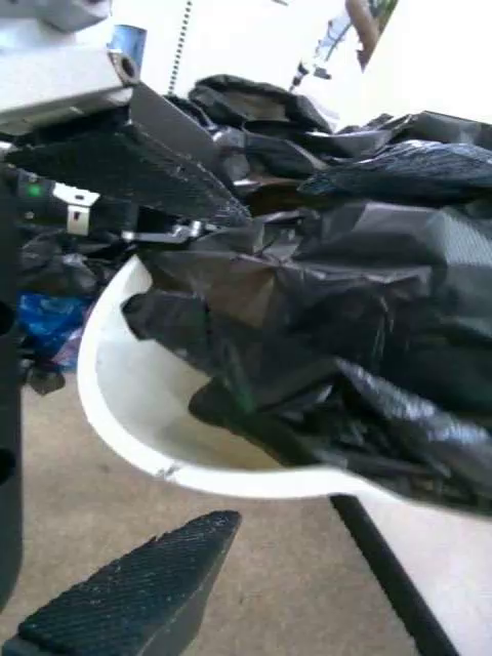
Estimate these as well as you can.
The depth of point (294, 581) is 0.527 meters.
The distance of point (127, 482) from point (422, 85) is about 0.755 meters.
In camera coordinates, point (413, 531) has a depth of 0.517 meters.
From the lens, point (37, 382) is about 0.685 meters away.
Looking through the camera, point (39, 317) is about 0.727 meters away.
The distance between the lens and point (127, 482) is 0.585 meters.
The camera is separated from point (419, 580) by 0.508 meters.
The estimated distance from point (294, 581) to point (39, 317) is 0.614 meters.
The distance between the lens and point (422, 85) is 0.527 meters.
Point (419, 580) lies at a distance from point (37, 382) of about 0.613 meters.
